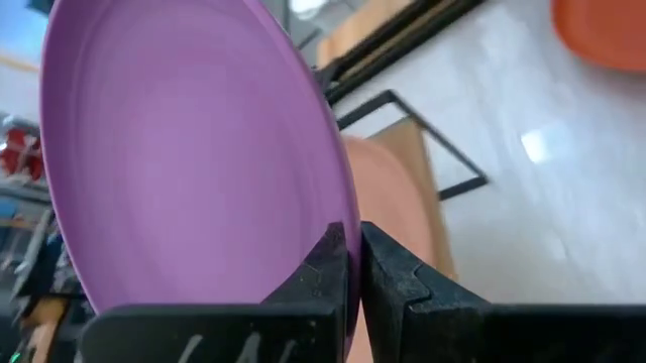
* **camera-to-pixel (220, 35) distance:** 115 mm
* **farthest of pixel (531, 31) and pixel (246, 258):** Pixel (531, 31)
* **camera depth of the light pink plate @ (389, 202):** 211 mm
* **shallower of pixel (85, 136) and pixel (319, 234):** Pixel (319, 234)
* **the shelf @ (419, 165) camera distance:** 200 mm
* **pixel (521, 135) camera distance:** 305 mm
